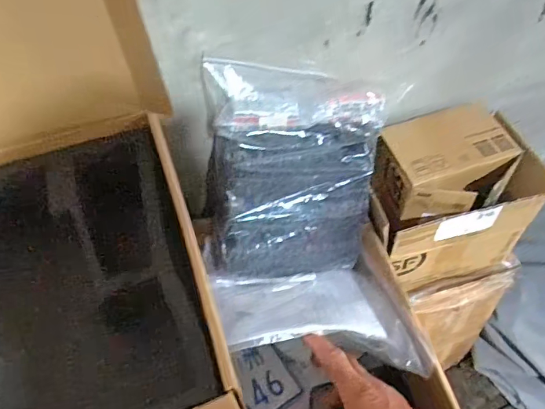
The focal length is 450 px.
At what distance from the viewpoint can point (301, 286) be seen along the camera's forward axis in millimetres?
539

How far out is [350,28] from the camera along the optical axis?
0.45 m

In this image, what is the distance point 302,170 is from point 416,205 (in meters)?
0.14

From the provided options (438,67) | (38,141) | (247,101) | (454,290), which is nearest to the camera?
(38,141)

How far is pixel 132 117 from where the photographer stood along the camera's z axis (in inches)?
15.54

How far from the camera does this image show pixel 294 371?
58.1 centimetres

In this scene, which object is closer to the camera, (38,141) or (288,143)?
(38,141)

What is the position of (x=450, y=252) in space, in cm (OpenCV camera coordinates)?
(23.9, 6.5, 59.9)

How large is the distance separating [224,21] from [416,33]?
8.12 inches

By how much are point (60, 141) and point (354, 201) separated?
0.32 metres

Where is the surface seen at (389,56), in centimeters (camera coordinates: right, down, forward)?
(12.6, -16.0, 48.4)

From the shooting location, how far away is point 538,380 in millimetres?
802

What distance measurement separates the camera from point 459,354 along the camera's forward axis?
86.8 cm

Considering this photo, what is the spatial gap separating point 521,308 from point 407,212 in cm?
40.4

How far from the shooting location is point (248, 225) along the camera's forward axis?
0.52m

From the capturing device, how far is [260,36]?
444 millimetres

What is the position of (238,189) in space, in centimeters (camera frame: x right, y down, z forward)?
(-3.7, -1.7, 48.8)

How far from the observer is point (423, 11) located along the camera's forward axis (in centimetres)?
45.9

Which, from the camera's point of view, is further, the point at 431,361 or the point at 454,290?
the point at 454,290

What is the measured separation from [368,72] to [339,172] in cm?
11.5

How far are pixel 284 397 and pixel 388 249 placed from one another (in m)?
0.23

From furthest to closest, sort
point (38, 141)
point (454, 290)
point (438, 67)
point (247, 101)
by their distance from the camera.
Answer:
point (454, 290)
point (438, 67)
point (247, 101)
point (38, 141)

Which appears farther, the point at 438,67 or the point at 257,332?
the point at 438,67
